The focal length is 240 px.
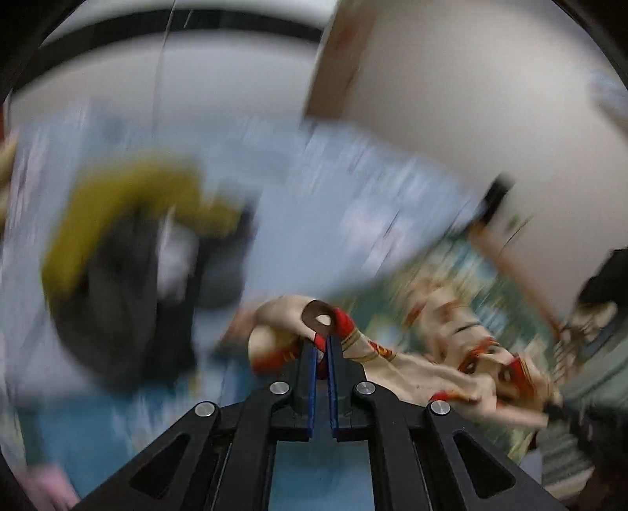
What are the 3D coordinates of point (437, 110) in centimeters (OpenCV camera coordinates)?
(114.1, -154.0, 168.1)

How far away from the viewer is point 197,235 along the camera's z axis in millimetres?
306

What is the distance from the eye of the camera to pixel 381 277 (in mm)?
508

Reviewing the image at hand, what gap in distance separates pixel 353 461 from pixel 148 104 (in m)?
1.669

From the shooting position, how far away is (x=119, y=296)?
22.6 centimetres

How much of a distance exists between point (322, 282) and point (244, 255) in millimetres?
149

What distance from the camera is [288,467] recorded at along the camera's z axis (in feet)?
0.813

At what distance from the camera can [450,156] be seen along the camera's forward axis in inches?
68.82

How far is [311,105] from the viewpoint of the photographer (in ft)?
8.127

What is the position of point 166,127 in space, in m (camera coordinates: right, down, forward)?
(-0.690, -0.674, 0.804)

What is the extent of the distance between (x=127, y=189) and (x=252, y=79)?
1386 mm

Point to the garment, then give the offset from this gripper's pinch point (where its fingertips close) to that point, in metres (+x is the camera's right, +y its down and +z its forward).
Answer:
(416, 374), offset (0.079, 0.043, 0.037)

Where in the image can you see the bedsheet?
[345, 204]

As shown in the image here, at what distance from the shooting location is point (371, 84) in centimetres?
211.6

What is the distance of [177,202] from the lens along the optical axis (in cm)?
28.9

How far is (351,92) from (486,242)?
2532 mm

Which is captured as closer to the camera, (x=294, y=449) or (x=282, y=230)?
(x=294, y=449)

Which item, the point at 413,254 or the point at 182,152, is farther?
the point at 182,152

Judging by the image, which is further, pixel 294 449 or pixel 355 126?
pixel 355 126
